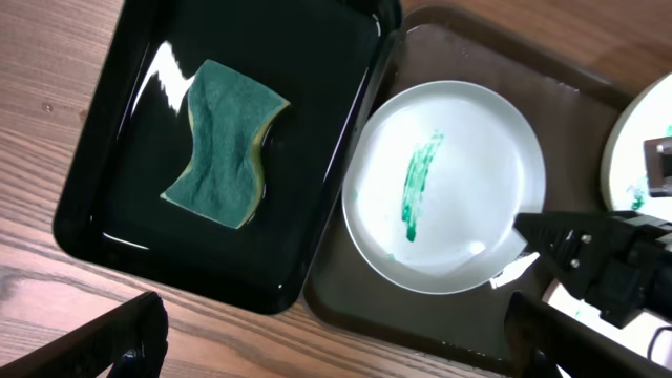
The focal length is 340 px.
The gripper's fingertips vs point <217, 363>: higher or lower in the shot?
higher

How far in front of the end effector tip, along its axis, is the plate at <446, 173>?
approximately 21.3 cm

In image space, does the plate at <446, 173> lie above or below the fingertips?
above

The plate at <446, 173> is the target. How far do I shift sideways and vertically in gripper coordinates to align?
right 10.0 cm, then down 5.0 cm

